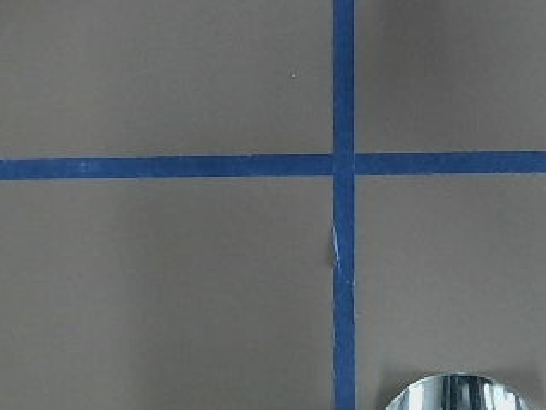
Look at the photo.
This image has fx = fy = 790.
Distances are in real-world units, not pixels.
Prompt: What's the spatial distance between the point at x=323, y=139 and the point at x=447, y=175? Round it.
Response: Straight-line distance, the point at x=323, y=139 to the point at x=447, y=175: 2 inches.

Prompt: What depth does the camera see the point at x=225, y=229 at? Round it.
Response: In camera coordinates, the point at x=225, y=229 has a depth of 15 inches.

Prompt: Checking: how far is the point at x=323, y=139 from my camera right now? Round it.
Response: The point at x=323, y=139 lies at roughly 14 inches from the camera.

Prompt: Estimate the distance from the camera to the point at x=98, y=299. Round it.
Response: The point at x=98, y=299 sits 15 inches from the camera.

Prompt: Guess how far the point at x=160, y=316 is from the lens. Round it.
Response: By my estimate, the point at x=160, y=316 is 15 inches from the camera.

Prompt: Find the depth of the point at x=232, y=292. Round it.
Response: The point at x=232, y=292 appears at a camera distance of 15 inches.

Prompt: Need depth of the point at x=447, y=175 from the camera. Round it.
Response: Seen from the camera, the point at x=447, y=175 lies at a depth of 14 inches.

